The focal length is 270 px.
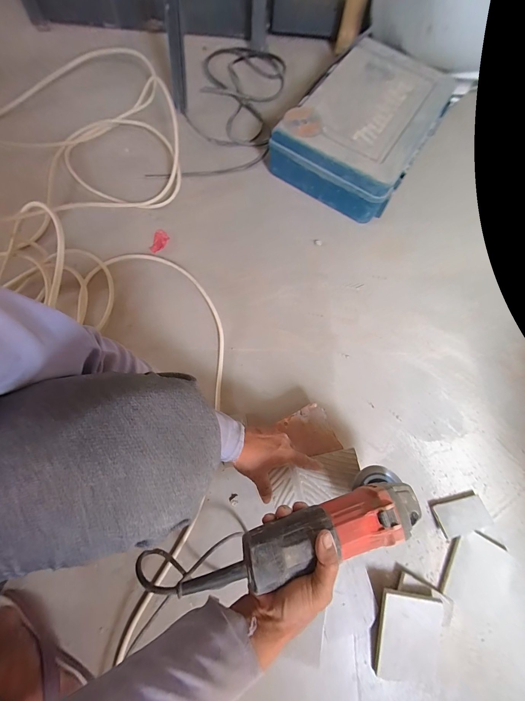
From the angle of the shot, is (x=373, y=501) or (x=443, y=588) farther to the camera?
(x=443, y=588)

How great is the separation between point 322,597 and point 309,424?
0.25 metres

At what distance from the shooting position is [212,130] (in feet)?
2.64

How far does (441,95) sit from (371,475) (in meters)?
0.90

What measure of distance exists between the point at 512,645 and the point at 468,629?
70 millimetres

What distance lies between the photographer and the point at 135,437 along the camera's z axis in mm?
158

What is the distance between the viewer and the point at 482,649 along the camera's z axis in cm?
44.0

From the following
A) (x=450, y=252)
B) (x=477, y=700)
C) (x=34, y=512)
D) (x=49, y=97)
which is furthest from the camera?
(x=49, y=97)

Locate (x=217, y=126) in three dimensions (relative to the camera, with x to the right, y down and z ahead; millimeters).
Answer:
(-132, -658, 802)

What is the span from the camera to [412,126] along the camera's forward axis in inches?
24.80

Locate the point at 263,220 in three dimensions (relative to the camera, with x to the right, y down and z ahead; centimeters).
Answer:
(0.2, -30.9, 65.1)

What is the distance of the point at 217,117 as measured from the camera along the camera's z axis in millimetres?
789

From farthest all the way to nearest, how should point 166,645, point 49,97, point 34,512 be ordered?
point 49,97, point 166,645, point 34,512

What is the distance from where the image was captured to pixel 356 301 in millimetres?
622

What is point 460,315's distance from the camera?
61.6 cm

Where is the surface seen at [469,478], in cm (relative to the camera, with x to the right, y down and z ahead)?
(39.1, 24.1, 51.5)

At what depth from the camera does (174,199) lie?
0.65 m

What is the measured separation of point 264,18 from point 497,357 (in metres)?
1.18

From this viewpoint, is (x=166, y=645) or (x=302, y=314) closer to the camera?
(x=166, y=645)

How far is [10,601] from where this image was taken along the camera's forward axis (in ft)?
1.37

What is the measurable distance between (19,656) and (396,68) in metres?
1.36

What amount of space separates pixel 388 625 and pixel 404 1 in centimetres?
135.3

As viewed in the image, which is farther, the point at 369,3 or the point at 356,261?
the point at 369,3
